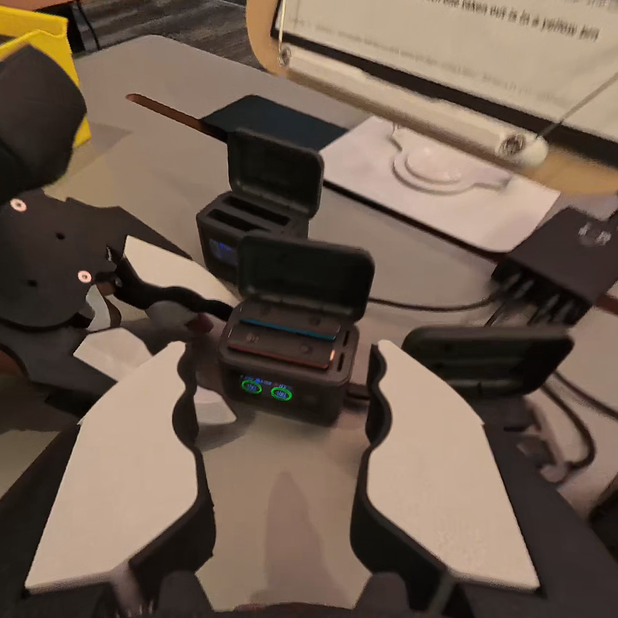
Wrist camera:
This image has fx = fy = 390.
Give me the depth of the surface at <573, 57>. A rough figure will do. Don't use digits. twenty-five centimetres
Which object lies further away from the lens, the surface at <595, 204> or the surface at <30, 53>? the surface at <595, 204>
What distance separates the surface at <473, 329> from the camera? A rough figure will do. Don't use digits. eighteen centimetres
